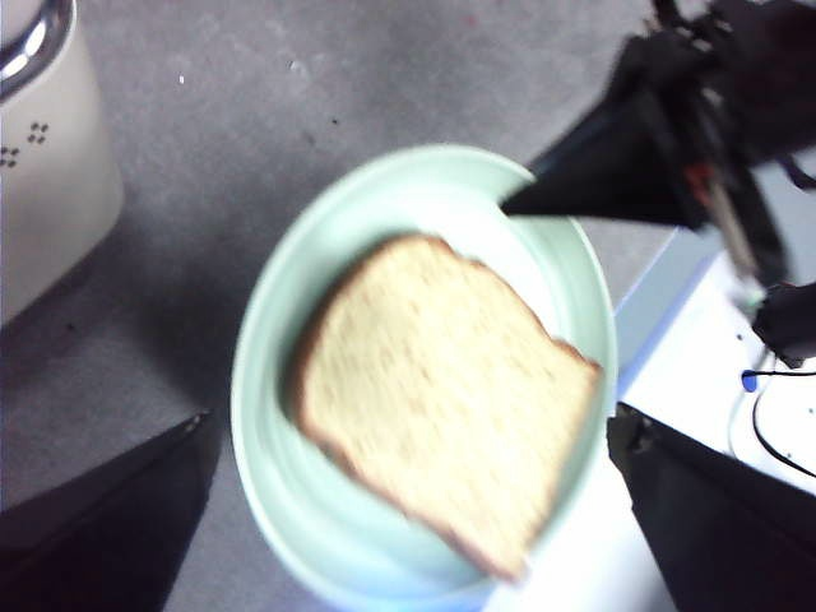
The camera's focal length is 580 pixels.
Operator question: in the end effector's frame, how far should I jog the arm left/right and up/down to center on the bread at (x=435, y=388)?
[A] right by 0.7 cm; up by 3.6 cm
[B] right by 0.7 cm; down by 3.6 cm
B
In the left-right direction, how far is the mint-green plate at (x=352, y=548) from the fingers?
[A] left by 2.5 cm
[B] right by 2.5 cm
A
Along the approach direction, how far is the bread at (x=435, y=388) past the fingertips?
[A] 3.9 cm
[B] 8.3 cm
B
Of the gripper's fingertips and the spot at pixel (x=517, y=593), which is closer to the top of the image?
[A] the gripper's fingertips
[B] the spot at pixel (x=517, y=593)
A
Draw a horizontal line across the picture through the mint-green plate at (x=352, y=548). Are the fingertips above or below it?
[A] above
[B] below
A
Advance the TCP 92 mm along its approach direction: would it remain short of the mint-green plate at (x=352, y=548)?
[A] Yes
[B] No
B
